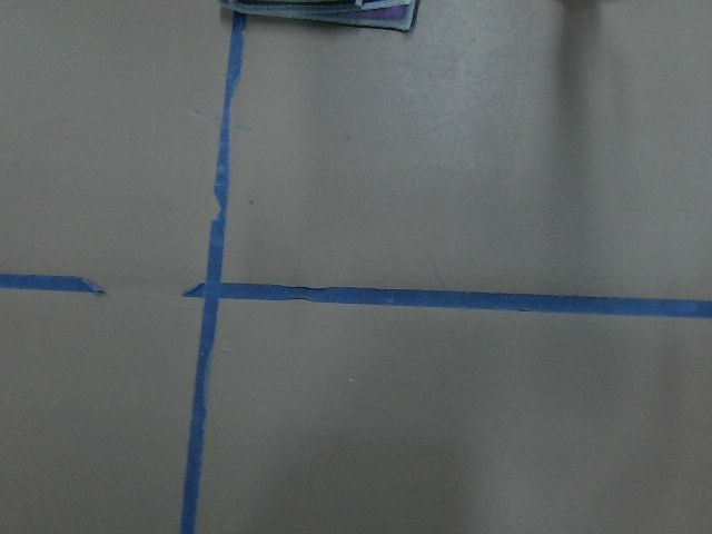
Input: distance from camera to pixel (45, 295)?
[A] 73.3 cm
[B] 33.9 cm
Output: [B] 33.9 cm
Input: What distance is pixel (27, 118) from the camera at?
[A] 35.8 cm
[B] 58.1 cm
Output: [A] 35.8 cm
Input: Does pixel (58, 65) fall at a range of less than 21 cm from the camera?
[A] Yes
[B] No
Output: [B] No
